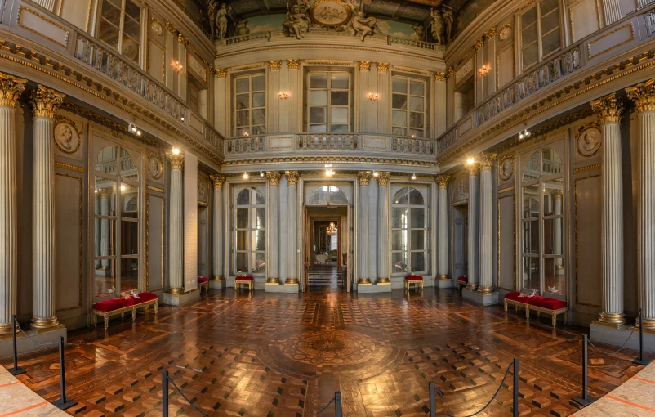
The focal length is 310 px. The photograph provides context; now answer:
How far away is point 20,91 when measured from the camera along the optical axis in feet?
16.0

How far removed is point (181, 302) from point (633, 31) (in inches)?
433

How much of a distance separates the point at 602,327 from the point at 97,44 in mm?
10542

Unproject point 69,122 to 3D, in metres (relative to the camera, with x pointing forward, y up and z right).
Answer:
(6.07, 1.68, -5.02)

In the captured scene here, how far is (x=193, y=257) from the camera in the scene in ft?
30.0

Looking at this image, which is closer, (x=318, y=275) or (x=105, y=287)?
(x=105, y=287)

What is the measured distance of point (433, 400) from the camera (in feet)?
7.60

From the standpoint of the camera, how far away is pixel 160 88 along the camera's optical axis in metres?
7.77

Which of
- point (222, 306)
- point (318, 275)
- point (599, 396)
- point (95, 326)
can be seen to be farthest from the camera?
point (318, 275)

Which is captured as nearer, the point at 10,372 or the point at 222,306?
the point at 10,372

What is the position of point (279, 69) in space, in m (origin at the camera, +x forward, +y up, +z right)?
(11.01, 4.90, -1.69)

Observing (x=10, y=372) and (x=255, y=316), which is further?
(x=255, y=316)

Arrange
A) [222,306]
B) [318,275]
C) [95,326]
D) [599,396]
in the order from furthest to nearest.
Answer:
1. [318,275]
2. [222,306]
3. [95,326]
4. [599,396]

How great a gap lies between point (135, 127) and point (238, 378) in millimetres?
5664

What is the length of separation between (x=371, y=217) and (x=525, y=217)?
4468 mm

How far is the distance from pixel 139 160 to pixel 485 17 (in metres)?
10.5

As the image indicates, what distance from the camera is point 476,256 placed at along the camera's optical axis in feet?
31.1

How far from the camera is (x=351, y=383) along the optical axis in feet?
13.1

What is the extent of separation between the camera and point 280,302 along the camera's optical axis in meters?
8.93

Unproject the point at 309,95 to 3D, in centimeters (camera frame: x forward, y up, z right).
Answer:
(1142, 415, -64)

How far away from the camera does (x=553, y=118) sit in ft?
21.0

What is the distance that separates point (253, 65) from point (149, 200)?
614 centimetres

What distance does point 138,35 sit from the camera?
789 cm
